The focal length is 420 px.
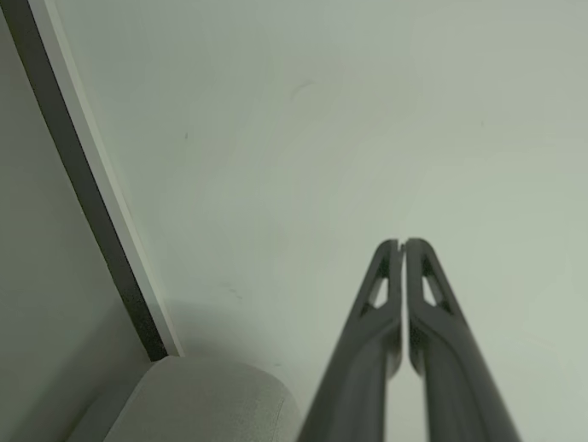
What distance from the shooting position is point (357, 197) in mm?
616

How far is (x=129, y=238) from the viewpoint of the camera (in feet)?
2.427

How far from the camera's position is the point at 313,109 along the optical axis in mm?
561

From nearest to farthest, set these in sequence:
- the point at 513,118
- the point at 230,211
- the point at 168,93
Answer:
the point at 513,118
the point at 168,93
the point at 230,211

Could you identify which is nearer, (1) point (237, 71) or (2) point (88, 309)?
(1) point (237, 71)

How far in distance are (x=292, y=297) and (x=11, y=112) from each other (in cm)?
46.8

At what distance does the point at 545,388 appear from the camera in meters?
0.749

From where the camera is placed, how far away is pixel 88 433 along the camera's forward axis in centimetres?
64.8

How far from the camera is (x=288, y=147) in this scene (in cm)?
59.9

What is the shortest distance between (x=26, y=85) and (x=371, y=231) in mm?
507

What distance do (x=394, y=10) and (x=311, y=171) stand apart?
0.242 metres

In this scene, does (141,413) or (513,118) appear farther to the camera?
(141,413)

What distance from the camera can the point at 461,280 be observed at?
657 mm

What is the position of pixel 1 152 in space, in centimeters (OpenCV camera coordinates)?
(-35.8, -8.5, 59.8)

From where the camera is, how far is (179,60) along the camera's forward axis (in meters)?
0.569

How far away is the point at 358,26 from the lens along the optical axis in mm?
493

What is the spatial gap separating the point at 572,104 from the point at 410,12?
0.788 ft

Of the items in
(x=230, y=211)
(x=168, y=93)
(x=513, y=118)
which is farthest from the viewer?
(x=230, y=211)

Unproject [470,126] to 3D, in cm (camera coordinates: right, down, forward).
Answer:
(23.3, -12.8, 52.1)

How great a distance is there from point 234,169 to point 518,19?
1.406 ft

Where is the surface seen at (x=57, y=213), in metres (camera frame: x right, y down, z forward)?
(-0.336, -0.011, 0.687)

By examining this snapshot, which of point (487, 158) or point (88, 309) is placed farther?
point (88, 309)

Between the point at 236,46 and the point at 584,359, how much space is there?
0.795m
